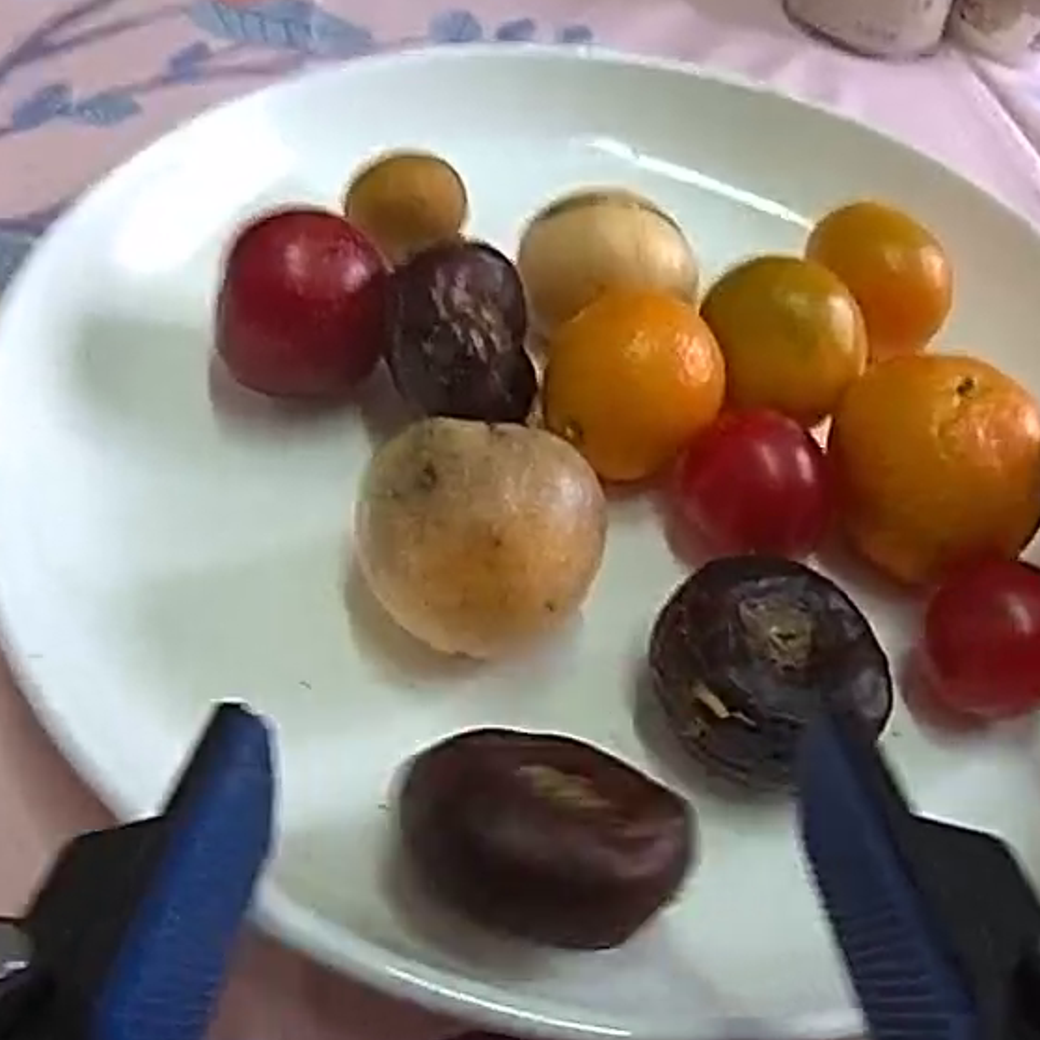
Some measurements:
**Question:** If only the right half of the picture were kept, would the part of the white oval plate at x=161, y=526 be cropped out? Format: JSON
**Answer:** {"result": "yes"}

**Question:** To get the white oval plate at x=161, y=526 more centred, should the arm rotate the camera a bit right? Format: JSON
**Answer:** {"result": "no"}

